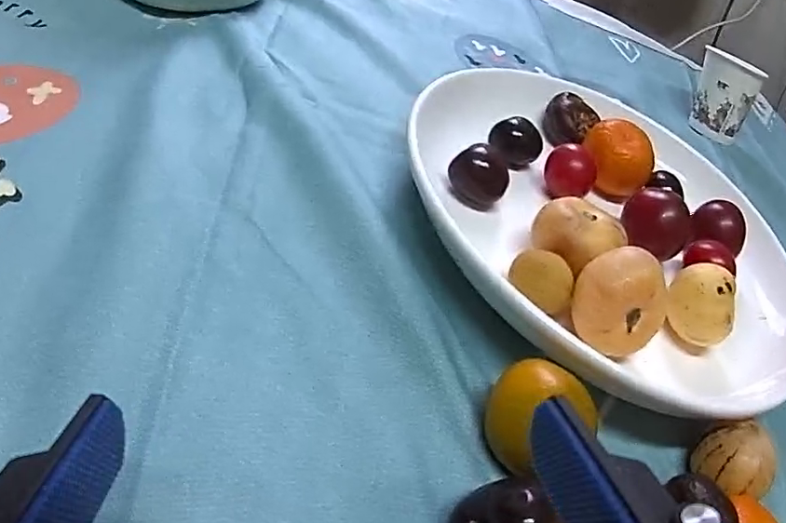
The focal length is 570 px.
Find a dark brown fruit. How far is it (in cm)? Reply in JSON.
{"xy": [477, 175], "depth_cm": 26.2}
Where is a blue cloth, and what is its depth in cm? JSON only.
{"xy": [219, 251], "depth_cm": 21.8}
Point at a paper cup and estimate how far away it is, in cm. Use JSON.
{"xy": [725, 91], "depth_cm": 43.0}
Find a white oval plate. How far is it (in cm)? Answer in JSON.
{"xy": [756, 365], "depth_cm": 22.7}
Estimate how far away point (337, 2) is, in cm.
42.6
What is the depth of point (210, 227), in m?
0.226
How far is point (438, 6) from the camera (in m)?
0.479
